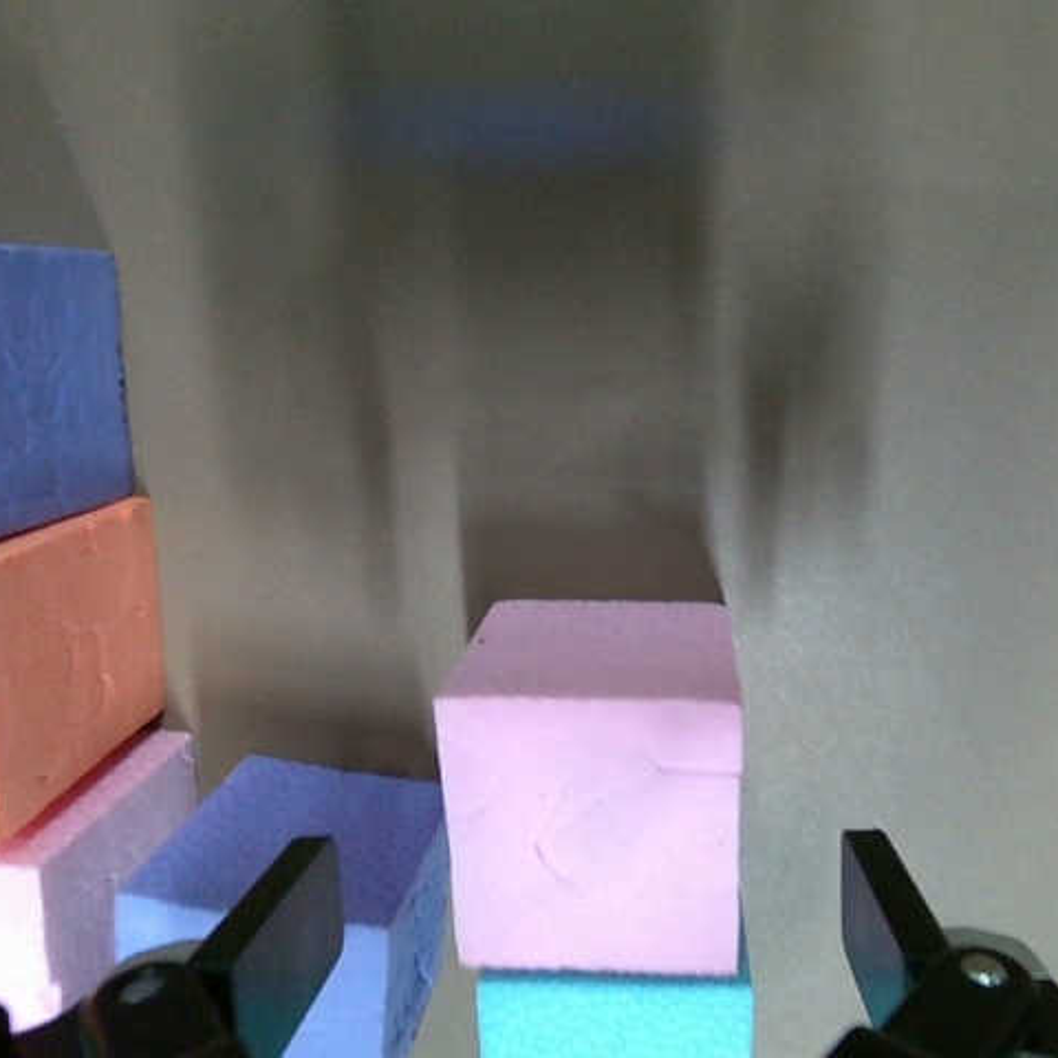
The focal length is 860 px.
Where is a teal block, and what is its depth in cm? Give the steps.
Location: (611, 1017)
Edges: (479, 1016), (752, 1016)
Size in pixels = 752 - 479 = 273 px
True size ≈ 5.6 cm
Distance = focal length · true size / size in pixels = 860 · 5.6 / 273 = 17.6 cm
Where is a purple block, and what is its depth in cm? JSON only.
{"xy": [318, 805], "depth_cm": 21.9}
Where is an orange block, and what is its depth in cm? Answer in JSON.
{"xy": [38, 662], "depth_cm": 18.3}
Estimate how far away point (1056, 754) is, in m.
0.23
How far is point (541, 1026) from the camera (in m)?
0.17
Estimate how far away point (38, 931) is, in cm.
18.3
